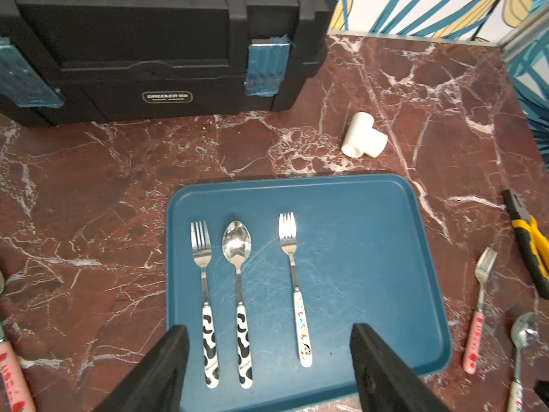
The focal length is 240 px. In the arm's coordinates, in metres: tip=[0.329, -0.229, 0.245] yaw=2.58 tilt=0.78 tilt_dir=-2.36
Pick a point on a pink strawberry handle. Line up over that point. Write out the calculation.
Pink strawberry handle: at (7, 367)
Spot straight below the gripper: (232, 293)
Error right in the picture ≈ -0.230 m
Error up in the picture ≈ -0.063 m
Picture right, in the arm's axes = (cos(yaw), sin(yaw)) = (cos(2.58), sin(2.58)) = (-0.846, 0.533)
Picture up, in the arm's axes = (-sin(yaw), cos(yaw)) = (-0.533, -0.846)
Move = error right × picture right + error up × picture up = -0.230 × (-0.846, 0.533) + (-0.063) × (-0.533, -0.846) = (0.228, -0.069) m
Target = tip + move = (0.329, -0.229) + (0.228, -0.069) = (0.557, -0.298) m
Length of the move = √(0.228² + (-0.069)²) = 0.238 m
Lined up before moving (within 0.02 m)? 0.238 ≥ 0.02, so no
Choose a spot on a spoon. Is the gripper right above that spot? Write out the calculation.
Spoon: at (235, 237)
Spot straight below the gripper: (232, 293)
Error right in the picture ≈ 0.000 m
Error up in the picture ≈ 0.064 m
Picture right, in the arm's axes = (cos(yaw), sin(yaw)) = (cos(2.58), sin(2.58)) = (-0.846, 0.533)
Picture up, in the arm's axes = (-sin(yaw), cos(yaw)) = (-0.533, -0.846)
Move = error right × picture right + error up × picture up = 0.000 × (-0.846, 0.533) + 0.064 × (-0.533, -0.846) = (-0.034, -0.054) m
Target = tip + move = (0.329, -0.229) + (-0.034, -0.054) = (0.295, -0.283) m
Length of the move = √((-0.034)² + (-0.054)²) = 0.064 m
Lined up (within 0.02 m)? 0.064 ≥ 0.02, so no
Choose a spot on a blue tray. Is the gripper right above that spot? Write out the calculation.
Blue tray: at (366, 274)
Spot straight below the gripper: (232, 293)
Error right in the picture ≈ 0.193 m
Error up in the picture ≈ 0.021 m
Picture right, in the arm's axes = (cos(yaw), sin(yaw)) = (cos(2.58), sin(2.58)) = (-0.846, 0.533)
Picture up, in the arm's axes = (-sin(yaw), cos(yaw)) = (-0.533, -0.846)
Move = error right × picture right + error up × picture up = 0.193 × (-0.846, 0.533) + 0.021 × (-0.533, -0.846) = (-0.174, 0.085) m
Target = tip + move = (0.329, -0.229) + (-0.174, 0.085) = (0.155, -0.144) m
Length of the move = √((-0.174)² + 0.085²) = 0.194 m
Lined up (within 0.02 m)? 0.194 ≥ 0.02, so no
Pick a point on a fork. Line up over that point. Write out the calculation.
Fork: at (287, 220)
Spot straight below the gripper: (232, 293)
Error right in the picture ≈ 0.074 m
Error up in the picture ≈ 0.091 m
Picture right, in the arm's axes = (cos(yaw), sin(yaw)) = (cos(2.58), sin(2.58)) = (-0.846, 0.533)
Picture up, in the arm's axes = (-sin(yaw), cos(yaw)) = (-0.533, -0.846)
Move = error right × picture right + error up × picture up = 0.074 × (-0.846, 0.533) + 0.091 × (-0.533, -0.846) = (-0.111, -0.038) m
Target = tip + move = (0.329, -0.229) + (-0.111, -0.038) = (0.218, -0.267) m
Length of the move = √((-0.111)² + (-0.038)²) = 0.117 m
Lined up before moving (within 0.02 m)? 0.117 ≥ 0.02, so no
